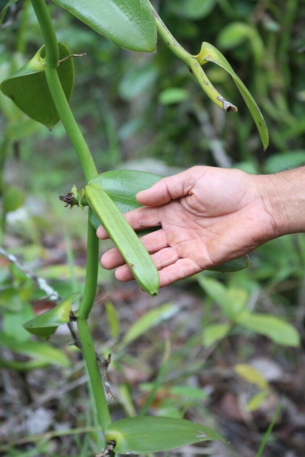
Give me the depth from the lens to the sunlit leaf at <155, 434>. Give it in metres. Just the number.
0.674

